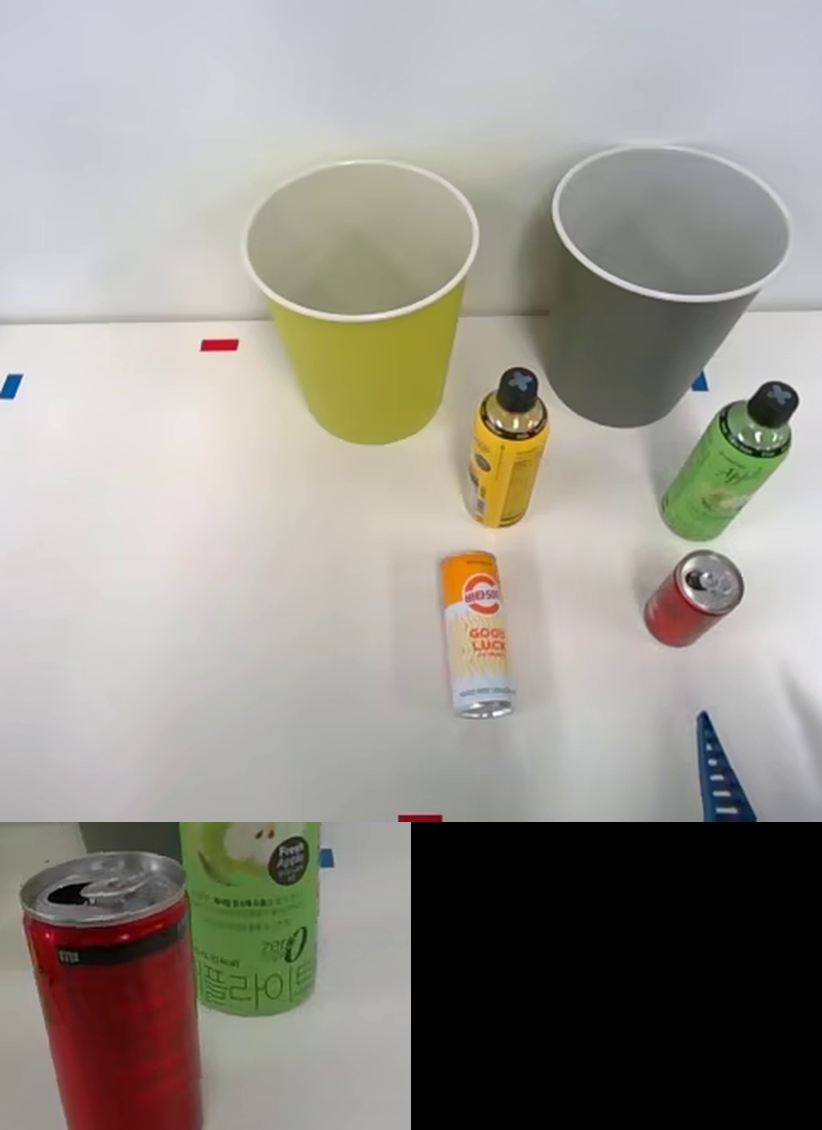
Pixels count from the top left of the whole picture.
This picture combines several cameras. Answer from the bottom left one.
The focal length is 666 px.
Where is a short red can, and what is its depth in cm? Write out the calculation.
Location: (114, 1013)
Edges: (43, 1023), (194, 1002)
Size in pixels = sqrt((194 - 43)^2 + (1023 - 1002)^2) = 152 px
Actual size: about 4.9 cm
Depth = focal length * actual size / size in pixels = 666 * 4.9 / 152 = 21.5 cm
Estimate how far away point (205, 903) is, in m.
0.298
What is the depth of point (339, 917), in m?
0.405
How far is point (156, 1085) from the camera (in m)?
0.218
